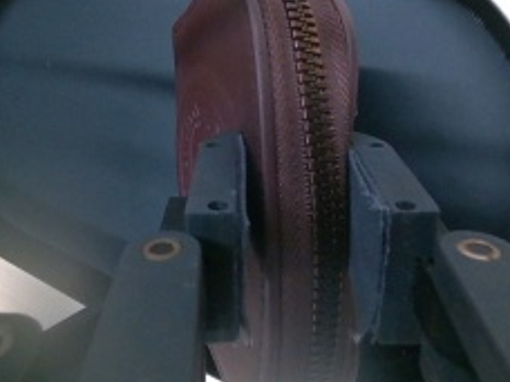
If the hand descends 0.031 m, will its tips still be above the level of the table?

Yep

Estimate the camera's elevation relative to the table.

0.170 m

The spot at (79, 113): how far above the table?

0.000 m

